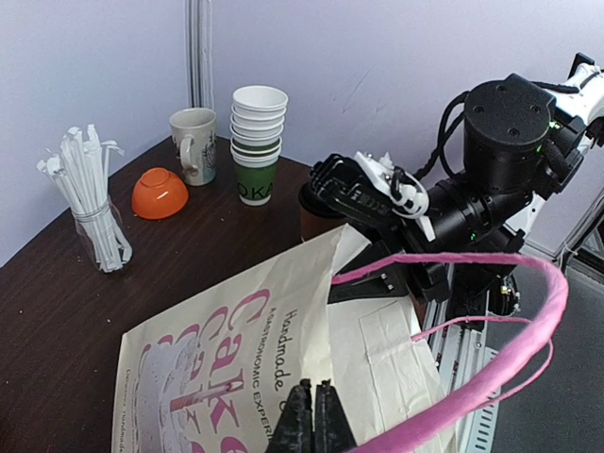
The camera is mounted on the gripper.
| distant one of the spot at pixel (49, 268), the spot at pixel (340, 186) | The spot at pixel (49, 268) |
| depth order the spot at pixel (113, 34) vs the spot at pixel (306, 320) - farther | The spot at pixel (113, 34) |
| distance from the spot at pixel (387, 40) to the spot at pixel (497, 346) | 58.1 centimeters |
